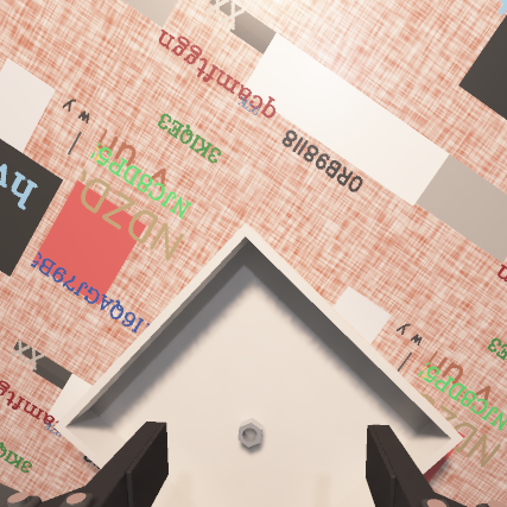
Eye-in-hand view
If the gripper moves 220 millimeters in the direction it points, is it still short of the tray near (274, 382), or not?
no
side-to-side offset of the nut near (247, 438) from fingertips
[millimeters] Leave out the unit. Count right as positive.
-20
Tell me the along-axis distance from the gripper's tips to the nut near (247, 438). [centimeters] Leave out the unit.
12
